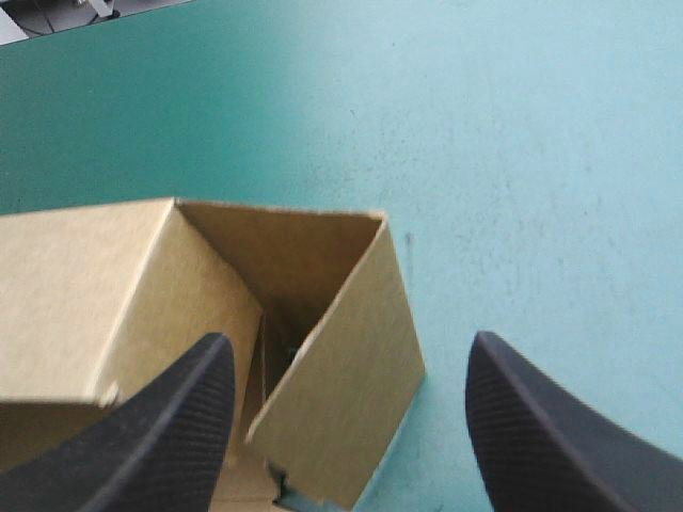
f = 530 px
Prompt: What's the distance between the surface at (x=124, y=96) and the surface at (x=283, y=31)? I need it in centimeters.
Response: Looks like 18.6 cm.

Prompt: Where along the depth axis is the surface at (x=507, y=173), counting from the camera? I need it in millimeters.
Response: The camera is 433 mm from the surface at (x=507, y=173).

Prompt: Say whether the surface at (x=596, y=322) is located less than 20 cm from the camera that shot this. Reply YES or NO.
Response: NO.

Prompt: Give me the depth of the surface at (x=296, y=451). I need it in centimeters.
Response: It's roughly 23.8 cm from the lens.

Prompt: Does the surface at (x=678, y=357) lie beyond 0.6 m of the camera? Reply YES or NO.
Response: NO.

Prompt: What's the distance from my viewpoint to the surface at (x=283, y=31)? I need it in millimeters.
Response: Estimated at 573 mm.

